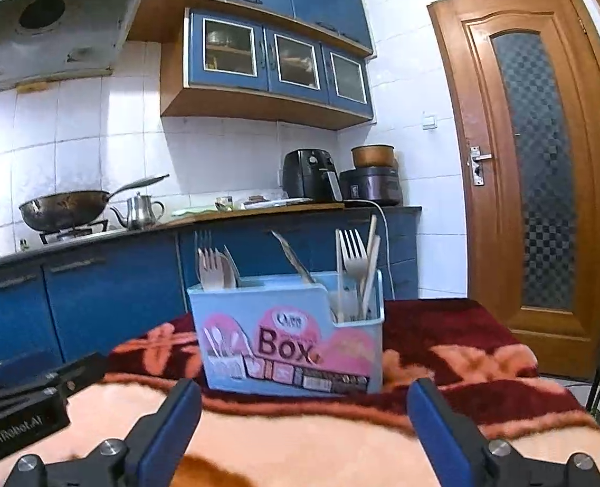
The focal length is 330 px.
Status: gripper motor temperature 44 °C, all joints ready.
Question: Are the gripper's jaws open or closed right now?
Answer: The gripper is open.

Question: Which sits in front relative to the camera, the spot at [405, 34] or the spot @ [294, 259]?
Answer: the spot @ [294, 259]

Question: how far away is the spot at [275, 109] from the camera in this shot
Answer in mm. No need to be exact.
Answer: 1471 mm

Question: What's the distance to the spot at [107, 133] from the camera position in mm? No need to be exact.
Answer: 1129 mm

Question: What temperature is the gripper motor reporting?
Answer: 44 °C

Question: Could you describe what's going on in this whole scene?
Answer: This is a kitchen with blue cabinets, white tiled walls and a wooden door with a patterned glass panel. In front, a light blue box with a pink label holds forks and other utensils on a dark red and orange patterned blanket. Two gripper fingers reach in from the bottom of the view.

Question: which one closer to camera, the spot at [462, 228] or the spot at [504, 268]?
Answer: the spot at [504, 268]

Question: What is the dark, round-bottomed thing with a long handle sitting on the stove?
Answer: A wok

